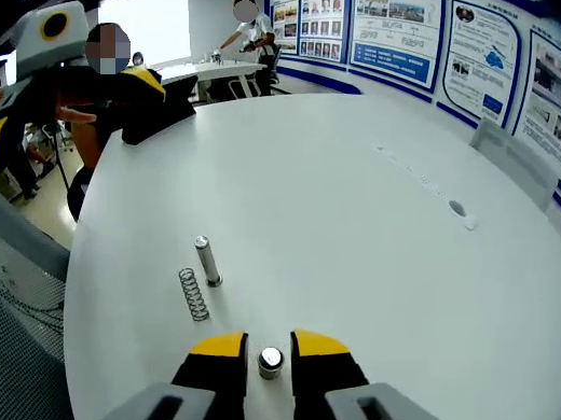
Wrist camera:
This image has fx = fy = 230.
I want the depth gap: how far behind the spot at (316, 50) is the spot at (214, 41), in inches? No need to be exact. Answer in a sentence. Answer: That's about 25 inches.
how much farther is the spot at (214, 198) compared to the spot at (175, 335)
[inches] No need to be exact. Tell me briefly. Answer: By about 6 inches.
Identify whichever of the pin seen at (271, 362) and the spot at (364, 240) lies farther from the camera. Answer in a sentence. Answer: That would be the spot at (364, 240).
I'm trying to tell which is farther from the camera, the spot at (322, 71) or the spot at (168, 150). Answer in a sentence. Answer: The farther one is the spot at (322, 71).
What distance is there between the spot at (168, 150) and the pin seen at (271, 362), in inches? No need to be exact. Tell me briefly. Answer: Approximately 17 inches.
